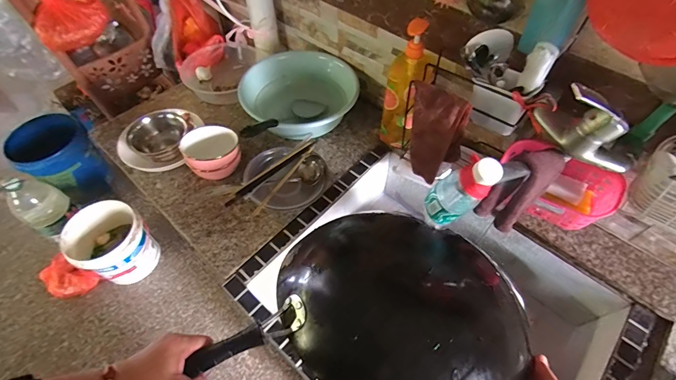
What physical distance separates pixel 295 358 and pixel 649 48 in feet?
2.182

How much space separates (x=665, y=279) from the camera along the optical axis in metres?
0.678

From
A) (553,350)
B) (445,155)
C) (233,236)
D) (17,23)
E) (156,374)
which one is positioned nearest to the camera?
(156,374)

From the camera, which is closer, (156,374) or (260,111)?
(156,374)

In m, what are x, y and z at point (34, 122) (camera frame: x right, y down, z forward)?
(-1.278, -0.285, 1.448)

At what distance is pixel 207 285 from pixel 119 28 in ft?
3.468

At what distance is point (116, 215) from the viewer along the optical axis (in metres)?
1.348

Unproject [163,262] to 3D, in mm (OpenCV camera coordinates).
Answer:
(-753, 312, 1483)

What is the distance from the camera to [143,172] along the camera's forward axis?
2.696 ft

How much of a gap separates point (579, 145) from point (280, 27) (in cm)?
86.1

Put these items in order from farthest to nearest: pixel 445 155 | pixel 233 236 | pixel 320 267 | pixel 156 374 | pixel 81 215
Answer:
pixel 81 215, pixel 233 236, pixel 445 155, pixel 320 267, pixel 156 374

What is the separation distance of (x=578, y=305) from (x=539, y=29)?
61.1 cm

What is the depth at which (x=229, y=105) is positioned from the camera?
97.7cm

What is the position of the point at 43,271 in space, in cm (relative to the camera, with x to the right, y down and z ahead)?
(-119.5, 33.2, 139.3)

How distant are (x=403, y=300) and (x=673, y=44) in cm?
43.4

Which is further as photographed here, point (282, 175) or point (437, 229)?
point (282, 175)

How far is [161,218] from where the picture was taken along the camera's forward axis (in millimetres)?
1578

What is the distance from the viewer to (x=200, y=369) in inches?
16.69

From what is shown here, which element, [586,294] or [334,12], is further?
[334,12]

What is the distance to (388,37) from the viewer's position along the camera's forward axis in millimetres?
805

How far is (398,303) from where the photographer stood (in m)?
0.482

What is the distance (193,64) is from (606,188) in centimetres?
110.6

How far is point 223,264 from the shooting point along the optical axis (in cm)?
70.1
